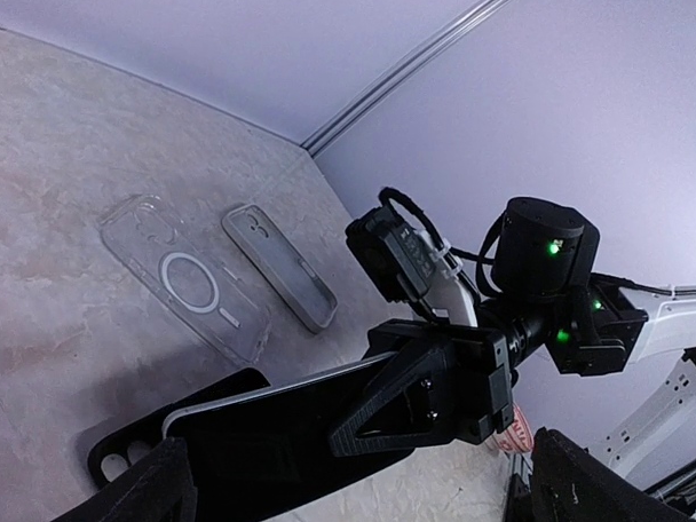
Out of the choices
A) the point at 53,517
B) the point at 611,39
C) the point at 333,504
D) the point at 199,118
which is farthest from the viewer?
the point at 611,39

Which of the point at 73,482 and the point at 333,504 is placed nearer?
the point at 73,482

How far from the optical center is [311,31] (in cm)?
56.1

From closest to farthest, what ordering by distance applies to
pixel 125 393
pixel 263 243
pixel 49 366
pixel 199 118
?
pixel 49 366 → pixel 125 393 → pixel 263 243 → pixel 199 118

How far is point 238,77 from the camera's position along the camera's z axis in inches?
22.22

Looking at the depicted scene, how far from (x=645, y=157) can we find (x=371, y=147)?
1.799 ft

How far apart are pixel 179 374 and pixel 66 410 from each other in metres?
0.08

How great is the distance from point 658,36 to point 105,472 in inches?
39.75

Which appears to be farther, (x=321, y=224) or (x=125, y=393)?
(x=321, y=224)

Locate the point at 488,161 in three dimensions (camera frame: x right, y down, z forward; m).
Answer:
(0.263, -0.187, 0.715)

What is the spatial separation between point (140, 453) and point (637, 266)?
761 millimetres

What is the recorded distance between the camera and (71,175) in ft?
0.82

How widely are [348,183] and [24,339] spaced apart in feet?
2.37

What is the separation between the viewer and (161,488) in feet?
0.25

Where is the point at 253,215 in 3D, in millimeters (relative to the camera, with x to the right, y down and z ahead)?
(-106, -50, 443)

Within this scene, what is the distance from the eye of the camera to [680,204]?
55.8 cm

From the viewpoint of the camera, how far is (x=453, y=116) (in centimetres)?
74.1

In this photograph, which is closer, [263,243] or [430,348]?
[430,348]

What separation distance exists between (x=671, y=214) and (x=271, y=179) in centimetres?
69.5

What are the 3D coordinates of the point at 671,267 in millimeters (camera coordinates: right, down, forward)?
(585, 11, 568)

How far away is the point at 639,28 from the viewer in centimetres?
57.0

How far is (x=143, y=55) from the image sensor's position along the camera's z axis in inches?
16.81

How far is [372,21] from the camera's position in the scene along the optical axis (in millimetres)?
608
